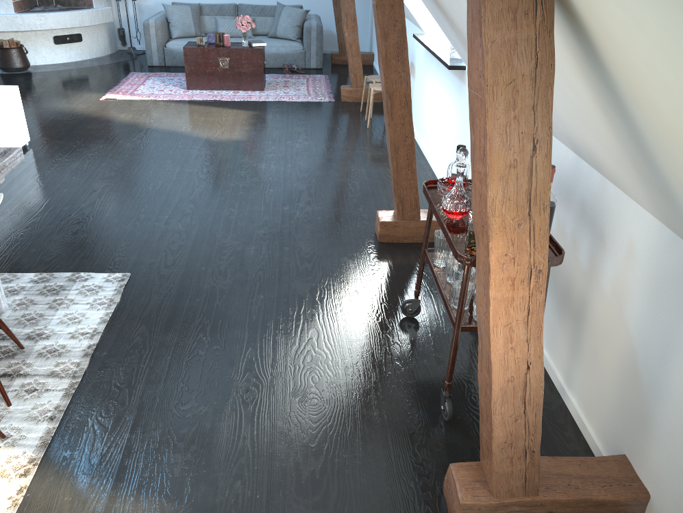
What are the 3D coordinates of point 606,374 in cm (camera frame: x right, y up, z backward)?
(97, -43, -222)

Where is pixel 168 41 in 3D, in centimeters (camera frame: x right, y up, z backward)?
(-243, 301, -852)

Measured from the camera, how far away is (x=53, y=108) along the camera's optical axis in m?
6.37

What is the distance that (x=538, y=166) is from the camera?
4.57 feet

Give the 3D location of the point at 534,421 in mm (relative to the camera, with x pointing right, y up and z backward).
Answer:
(564, -481, -1772)

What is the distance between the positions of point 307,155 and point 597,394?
3527mm

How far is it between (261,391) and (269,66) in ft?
22.3

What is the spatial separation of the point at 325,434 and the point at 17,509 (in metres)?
1.08

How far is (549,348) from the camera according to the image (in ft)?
8.96

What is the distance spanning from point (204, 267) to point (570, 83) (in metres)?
2.33

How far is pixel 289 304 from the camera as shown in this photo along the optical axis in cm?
316

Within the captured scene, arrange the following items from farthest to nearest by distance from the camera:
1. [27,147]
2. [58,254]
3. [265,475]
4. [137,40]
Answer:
[137,40] > [27,147] > [58,254] > [265,475]

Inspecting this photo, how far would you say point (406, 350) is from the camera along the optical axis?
284 centimetres

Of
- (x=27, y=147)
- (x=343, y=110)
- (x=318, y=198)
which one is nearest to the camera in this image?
(x=318, y=198)

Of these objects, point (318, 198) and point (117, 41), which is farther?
point (117, 41)

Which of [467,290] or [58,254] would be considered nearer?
[467,290]

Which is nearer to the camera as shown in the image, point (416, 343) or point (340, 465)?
point (340, 465)

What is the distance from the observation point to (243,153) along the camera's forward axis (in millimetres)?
5276

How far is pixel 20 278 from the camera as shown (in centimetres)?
331

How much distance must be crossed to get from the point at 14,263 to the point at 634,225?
3188mm

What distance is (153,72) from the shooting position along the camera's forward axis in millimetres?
8090

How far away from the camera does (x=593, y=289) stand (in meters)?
2.31

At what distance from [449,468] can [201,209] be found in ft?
8.96
